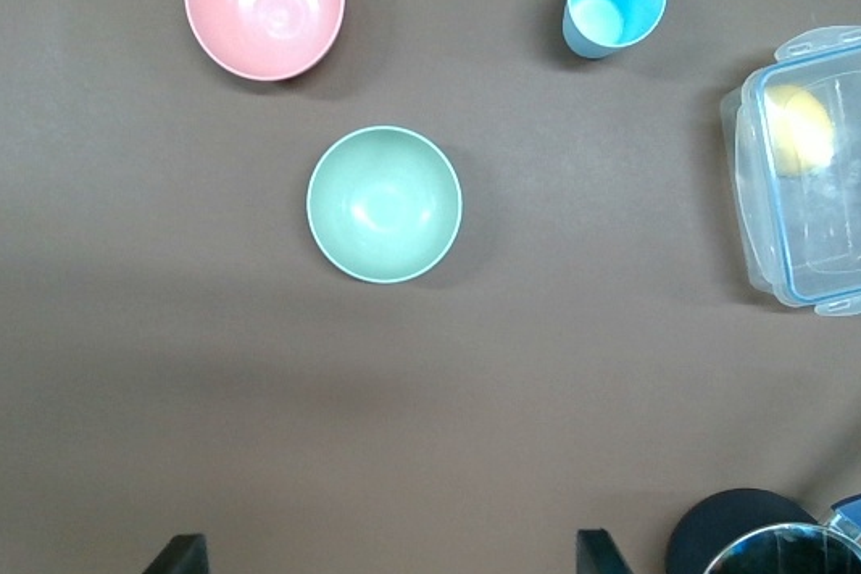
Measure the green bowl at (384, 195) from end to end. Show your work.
Physical size ≈ 14.0 cm
Endpoints: (329, 149), (439, 260)
Apparent size = √((439 - 329)² + (260 - 149)²) = 156 px
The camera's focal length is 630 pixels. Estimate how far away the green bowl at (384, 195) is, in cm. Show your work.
Depth = focal length · physical size / apparent size = 630 · 14.0 / 156 = 56.5 cm
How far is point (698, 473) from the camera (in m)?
0.63
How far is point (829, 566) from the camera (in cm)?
55.4
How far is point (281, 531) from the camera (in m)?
0.65
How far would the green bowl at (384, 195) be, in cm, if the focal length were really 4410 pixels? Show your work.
Depth = focal length · physical size / apparent size = 4410 · 14.0 / 156 = 395.8 cm
